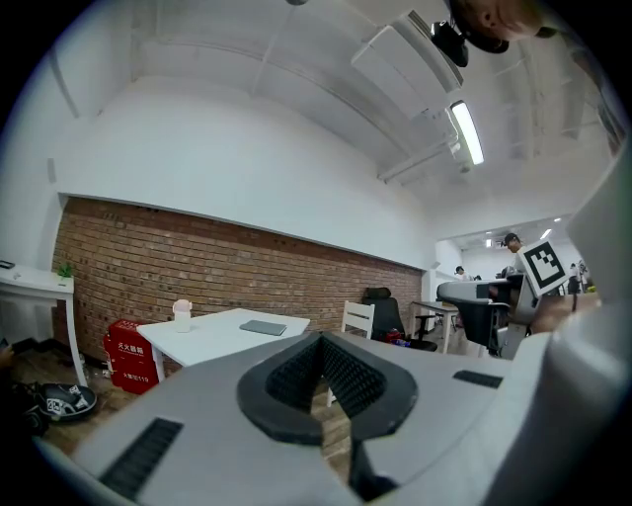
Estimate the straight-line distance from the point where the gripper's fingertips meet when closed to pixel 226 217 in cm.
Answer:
120.9

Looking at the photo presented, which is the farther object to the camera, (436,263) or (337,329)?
(436,263)

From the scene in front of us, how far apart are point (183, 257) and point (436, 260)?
407.2 centimetres

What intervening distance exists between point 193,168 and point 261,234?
2.686 ft

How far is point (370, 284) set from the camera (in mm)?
1984

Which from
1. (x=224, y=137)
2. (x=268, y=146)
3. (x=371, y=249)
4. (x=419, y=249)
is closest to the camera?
(x=224, y=137)

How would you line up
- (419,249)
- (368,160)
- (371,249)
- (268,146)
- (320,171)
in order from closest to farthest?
(268,146)
(320,171)
(371,249)
(368,160)
(419,249)

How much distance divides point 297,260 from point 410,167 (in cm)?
214.6

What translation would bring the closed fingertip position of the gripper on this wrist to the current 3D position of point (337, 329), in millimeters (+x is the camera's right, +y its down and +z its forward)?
(207, 799, 1481)

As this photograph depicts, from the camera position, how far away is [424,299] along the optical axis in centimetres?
280.7

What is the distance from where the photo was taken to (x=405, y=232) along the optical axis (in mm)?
2443

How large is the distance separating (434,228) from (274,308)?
12.042 ft

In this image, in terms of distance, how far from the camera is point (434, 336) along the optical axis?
2302mm

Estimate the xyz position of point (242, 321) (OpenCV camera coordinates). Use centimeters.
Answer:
(-44.6, 39.3, 78.1)

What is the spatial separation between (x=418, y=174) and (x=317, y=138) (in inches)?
82.10

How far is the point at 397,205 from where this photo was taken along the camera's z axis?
2431 mm

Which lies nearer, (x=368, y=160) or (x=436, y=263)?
(x=368, y=160)

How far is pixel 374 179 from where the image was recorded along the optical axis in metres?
2.158

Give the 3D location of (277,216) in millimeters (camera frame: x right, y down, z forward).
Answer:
(-352, -332, 1256)

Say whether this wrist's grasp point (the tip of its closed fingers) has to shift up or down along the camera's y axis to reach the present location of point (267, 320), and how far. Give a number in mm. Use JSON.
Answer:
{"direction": "down", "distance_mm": 365}

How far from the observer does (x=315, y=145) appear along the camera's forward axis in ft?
5.216

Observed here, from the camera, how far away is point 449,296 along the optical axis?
6.72 inches

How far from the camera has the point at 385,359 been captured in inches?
2.52

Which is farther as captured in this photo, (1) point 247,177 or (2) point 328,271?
(2) point 328,271

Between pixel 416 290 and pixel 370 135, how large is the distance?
2974 mm

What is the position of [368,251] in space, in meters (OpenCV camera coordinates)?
(0.638, -0.043, 1.830)

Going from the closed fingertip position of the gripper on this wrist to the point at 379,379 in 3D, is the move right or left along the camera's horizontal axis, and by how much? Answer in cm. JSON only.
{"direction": "right", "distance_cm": 1.9}
